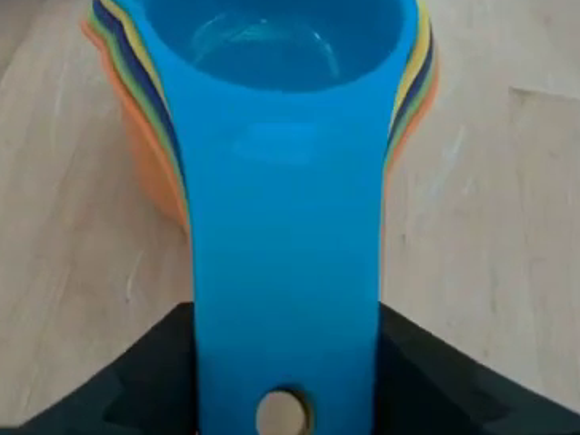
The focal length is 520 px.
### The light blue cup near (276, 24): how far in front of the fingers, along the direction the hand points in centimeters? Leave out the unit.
3.9

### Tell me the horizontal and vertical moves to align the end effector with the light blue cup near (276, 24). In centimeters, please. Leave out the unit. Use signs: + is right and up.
[0.4, 6.0]

